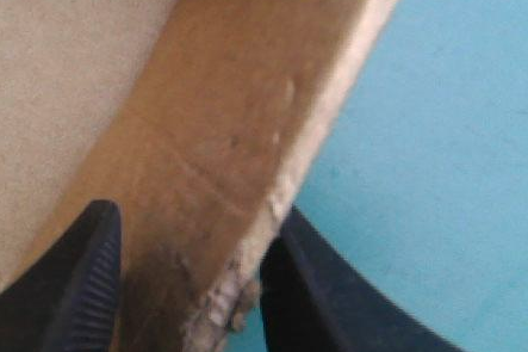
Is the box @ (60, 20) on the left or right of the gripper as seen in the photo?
Left.
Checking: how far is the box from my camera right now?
20.0cm.
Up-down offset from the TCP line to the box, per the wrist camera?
Up by 2.4cm.
